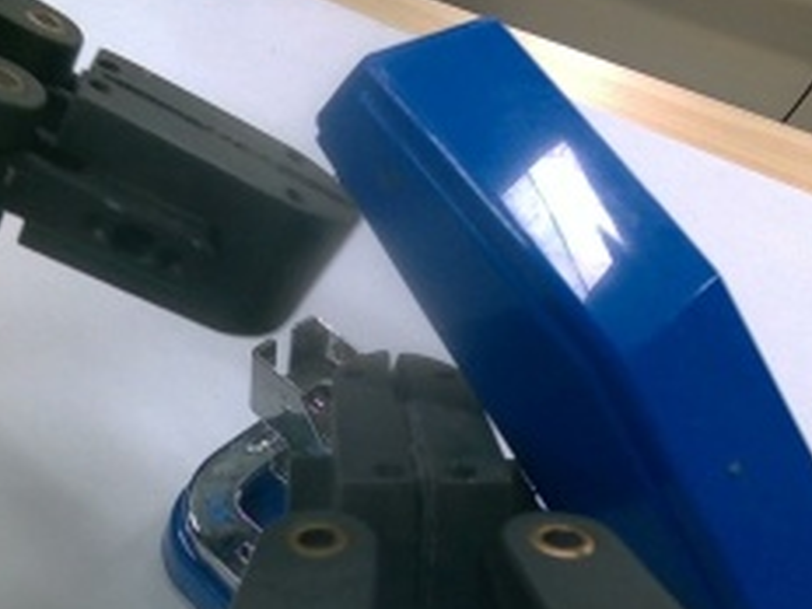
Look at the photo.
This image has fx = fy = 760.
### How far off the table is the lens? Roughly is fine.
13 centimetres

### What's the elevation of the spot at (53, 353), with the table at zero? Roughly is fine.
0 centimetres

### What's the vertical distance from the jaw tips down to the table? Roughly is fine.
4 centimetres

